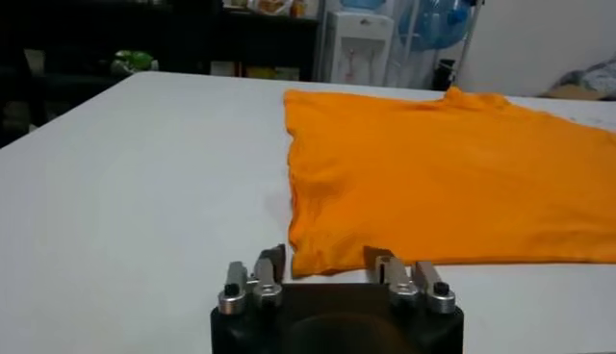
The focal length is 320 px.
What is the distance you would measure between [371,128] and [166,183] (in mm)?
286

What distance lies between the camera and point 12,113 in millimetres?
1724

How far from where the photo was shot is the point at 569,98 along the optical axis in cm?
203.8

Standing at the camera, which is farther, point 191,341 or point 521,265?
point 521,265

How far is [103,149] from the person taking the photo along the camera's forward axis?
34.9cm

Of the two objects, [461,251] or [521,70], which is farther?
[521,70]

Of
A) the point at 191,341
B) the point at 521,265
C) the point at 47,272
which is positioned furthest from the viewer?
the point at 521,265

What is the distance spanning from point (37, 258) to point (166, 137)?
0.679ft

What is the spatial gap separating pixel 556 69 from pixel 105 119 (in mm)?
2765

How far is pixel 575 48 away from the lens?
2134 mm

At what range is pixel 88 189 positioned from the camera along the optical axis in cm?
28.2

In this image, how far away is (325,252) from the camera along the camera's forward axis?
0.23 metres

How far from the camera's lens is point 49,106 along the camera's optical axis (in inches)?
69.31

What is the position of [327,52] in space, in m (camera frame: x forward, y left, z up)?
(1.681, -0.089, 0.679)

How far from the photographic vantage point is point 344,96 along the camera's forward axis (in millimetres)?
565

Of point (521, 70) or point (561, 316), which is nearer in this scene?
point (561, 316)

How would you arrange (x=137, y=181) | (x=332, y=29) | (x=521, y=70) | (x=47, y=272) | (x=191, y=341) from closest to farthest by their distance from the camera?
(x=191, y=341) < (x=47, y=272) < (x=137, y=181) < (x=332, y=29) < (x=521, y=70)

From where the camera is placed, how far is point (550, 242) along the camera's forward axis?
0.26m

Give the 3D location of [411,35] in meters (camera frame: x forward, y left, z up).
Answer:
(1.652, -0.528, 0.761)

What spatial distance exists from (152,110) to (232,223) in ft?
0.98

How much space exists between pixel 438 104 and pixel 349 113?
0.19m

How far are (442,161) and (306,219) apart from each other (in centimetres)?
21.4

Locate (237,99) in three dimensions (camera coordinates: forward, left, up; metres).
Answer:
(0.534, 0.125, 0.136)
